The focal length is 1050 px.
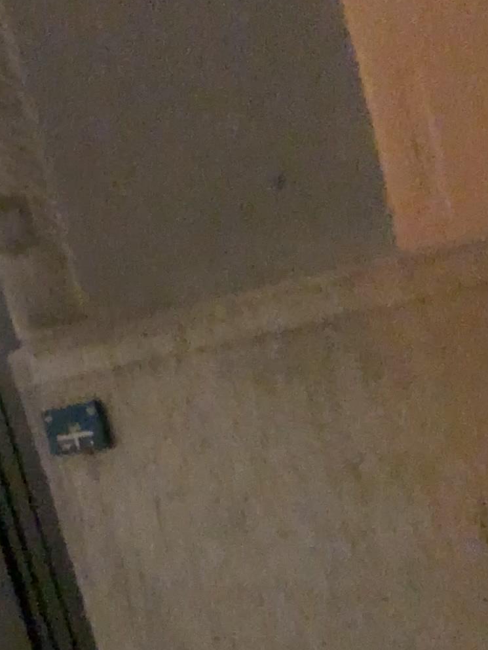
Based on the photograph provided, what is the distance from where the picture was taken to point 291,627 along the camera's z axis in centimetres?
142

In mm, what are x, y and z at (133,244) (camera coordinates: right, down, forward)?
(-151, -110, 1458)

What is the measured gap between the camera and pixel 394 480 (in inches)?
51.3

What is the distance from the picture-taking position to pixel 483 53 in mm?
1181

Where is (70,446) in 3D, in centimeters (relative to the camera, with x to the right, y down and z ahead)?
(-26, 18, 155)

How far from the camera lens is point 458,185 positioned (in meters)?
1.22

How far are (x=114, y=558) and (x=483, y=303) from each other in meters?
0.69

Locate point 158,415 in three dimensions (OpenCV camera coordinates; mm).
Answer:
(-119, 128, 1464)

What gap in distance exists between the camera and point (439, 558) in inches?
51.0

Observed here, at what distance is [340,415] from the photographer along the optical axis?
4.34 ft

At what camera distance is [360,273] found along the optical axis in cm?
128

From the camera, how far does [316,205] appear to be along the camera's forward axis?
1317 mm

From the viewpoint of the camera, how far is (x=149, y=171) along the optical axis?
1.43 m

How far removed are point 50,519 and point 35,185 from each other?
0.51 meters
